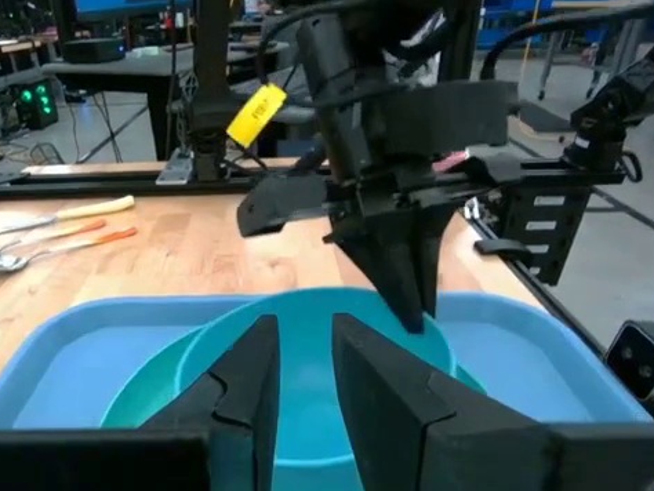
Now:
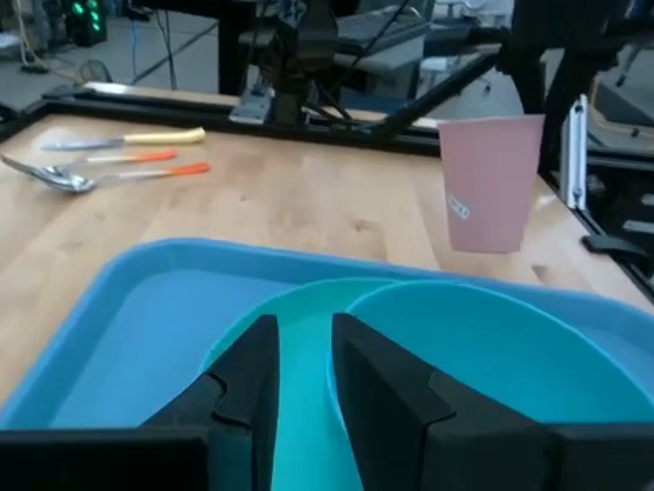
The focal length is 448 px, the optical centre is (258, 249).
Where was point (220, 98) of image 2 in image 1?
[150, 165]
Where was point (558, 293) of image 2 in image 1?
[445, 296]
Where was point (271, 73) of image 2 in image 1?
[189, 137]
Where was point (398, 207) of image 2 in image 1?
[310, 241]
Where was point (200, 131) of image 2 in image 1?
[129, 198]
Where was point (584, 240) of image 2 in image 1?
[476, 245]
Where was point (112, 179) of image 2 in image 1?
[44, 255]
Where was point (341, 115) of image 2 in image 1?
[258, 165]
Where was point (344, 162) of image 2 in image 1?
hidden
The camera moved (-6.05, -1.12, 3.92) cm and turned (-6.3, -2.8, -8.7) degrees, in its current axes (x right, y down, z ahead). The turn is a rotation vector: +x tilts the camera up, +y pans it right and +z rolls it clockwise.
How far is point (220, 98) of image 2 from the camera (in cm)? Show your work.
Same point in image 1: (150, 165)
Lens distortion: small
Corrected for the turn = (150, 165) rotated by (6.3, 2.8, 8.7) degrees = (188, 100)
Parallax in x = 188 - 220 = -32 px
Pixels from centre = 188 - 258 = -70 px
Depth = (focal length · move right - pixels from centre · move ahead) / parallax = (448 · (-6.05) - (-70) · 3.92) / (-32) = (-2710.4 - (-274.4)) / (-32) = -2436 / (-32) = 76.1 cm
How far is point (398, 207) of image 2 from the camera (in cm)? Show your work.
Same point in image 1: (310, 241)
Lens distortion: small
Corrected for the turn = (310, 241) rotated by (6.3, 2.8, 8.7) degrees = (337, 201)
Parallax in x = 337 - 398 = -61 px
Pixels from centre = 337 - 258 = 79 px
Depth = (focal length · move right - pixels from centre · move ahead) / parallax = (448 · (-6.05) - 79 · 3.92) / (-61) = (-2710.4 - 309.68) / (-61) = -3020.08 / (-61) = 49.5 cm
